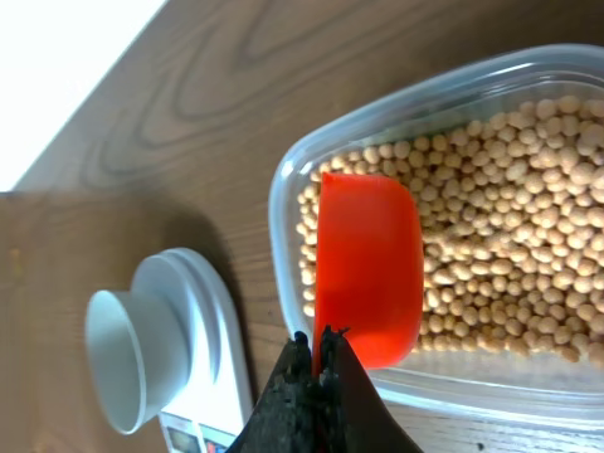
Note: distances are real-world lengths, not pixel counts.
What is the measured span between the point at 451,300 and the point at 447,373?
0.030m

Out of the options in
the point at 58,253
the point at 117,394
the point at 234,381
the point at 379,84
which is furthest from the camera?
the point at 58,253

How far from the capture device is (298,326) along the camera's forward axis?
19.9 centimetres

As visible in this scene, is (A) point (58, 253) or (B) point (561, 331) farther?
(A) point (58, 253)

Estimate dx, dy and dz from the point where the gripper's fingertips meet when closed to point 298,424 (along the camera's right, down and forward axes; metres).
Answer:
(-0.001, -0.003, -0.030)

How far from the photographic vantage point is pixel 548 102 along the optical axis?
0.134 metres

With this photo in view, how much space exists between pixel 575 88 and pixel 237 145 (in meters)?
0.253

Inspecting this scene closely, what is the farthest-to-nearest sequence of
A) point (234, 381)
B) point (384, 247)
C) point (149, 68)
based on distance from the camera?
1. point (149, 68)
2. point (234, 381)
3. point (384, 247)

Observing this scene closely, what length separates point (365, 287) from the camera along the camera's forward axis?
110 millimetres

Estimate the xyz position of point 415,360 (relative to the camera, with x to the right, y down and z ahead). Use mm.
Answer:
(48, 56, 170)

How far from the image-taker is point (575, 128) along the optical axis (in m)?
0.132

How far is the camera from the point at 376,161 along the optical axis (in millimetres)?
179

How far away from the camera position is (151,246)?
0.459 m

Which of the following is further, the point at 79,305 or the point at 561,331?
the point at 79,305

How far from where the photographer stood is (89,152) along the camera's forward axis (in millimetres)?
572

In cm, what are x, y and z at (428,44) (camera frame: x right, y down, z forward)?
(6.7, -9.6, 21.4)

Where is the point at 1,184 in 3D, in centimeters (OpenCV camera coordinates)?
(-66.2, -9.3, 89.7)

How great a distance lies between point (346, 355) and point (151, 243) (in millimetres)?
417

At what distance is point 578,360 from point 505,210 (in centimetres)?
5.6

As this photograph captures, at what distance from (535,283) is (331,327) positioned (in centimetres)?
9.5

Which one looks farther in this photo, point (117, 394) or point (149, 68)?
point (149, 68)

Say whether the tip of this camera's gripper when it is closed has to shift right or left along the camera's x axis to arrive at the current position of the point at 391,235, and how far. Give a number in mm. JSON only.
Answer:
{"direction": "right", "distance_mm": 25}

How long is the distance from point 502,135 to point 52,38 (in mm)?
468

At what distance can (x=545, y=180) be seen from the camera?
0.460 feet

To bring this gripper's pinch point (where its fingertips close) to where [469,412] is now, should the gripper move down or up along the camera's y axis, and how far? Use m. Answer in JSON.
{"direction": "down", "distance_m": 0.031}

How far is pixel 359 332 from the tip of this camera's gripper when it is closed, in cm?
2.3

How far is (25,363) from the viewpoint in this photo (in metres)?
0.937
